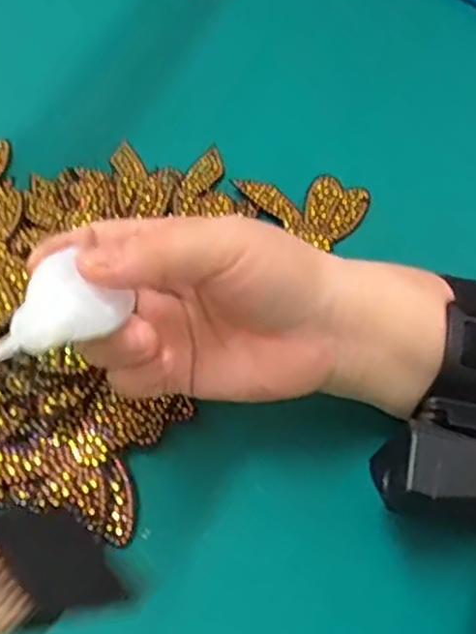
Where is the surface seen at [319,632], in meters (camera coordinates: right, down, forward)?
(0.041, 0.159, 0.343)

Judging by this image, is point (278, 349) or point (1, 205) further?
point (1, 205)

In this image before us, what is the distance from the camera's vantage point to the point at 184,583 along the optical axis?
0.325 metres

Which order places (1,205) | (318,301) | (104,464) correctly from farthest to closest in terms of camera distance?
(1,205) → (104,464) → (318,301)

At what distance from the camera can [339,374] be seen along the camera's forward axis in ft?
0.936

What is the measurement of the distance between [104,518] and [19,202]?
173 millimetres

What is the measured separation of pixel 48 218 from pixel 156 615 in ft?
0.670

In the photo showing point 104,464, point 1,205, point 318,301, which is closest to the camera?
point 318,301

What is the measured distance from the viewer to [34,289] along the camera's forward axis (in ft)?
0.781

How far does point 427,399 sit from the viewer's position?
28.4cm

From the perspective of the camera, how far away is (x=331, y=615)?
0.341 metres

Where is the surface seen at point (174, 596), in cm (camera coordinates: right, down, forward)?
(-3.0, 13.3, 32.7)

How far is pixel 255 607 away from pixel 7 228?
0.223 meters

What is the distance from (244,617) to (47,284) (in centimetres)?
19.6

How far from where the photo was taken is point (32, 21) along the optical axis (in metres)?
0.540

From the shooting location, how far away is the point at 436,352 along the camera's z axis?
0.276 m

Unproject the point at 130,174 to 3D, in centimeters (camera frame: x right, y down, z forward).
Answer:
(-5.8, -7.6, 39.1)

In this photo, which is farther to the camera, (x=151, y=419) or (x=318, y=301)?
(x=151, y=419)

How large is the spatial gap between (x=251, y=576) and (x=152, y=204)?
194mm

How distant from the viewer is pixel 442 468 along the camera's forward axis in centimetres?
26.4

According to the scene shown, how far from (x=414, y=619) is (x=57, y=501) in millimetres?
187

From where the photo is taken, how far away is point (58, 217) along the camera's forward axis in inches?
14.61
